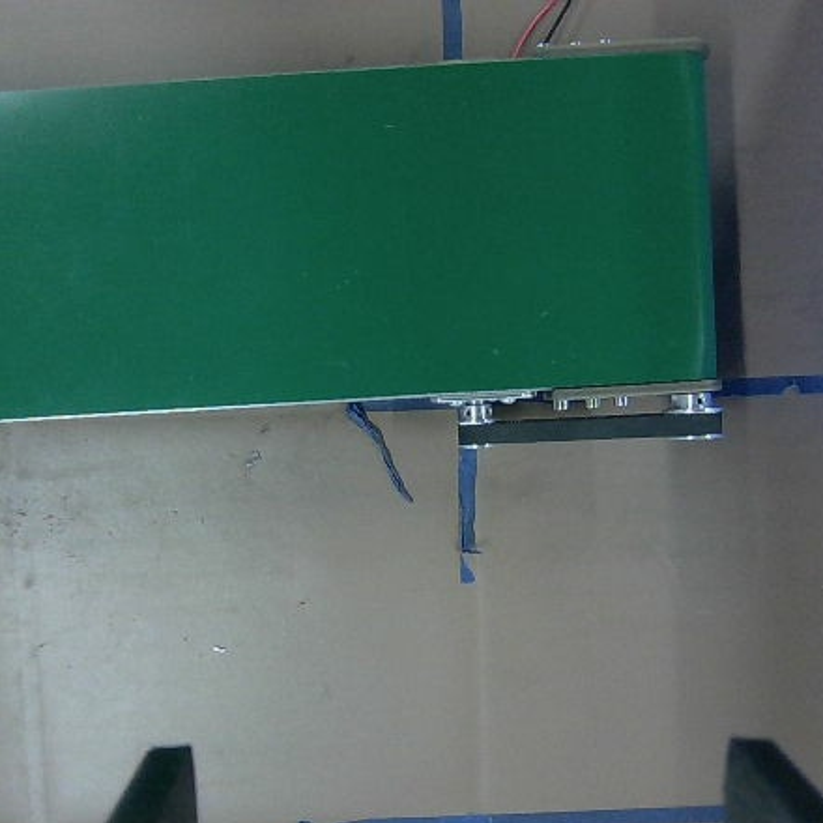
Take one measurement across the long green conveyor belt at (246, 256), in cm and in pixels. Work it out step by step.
Real size ≈ 14.8 cm
Edge pixels: (236, 79), (255, 404)
Size in the image = √((255 - 236)² + (404 - 79)²) = 326 px
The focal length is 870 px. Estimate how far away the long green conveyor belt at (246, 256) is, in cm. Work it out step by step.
Distance = focal length · real size / size in the image = 870 · 14.8 / 326 = 39.5 cm
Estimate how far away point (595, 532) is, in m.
0.48
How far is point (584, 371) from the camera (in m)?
0.40
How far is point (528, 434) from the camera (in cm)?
42.0
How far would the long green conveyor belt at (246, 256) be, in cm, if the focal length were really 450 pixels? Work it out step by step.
Distance = focal length · real size / size in the image = 450 · 14.8 / 326 = 20.4 cm
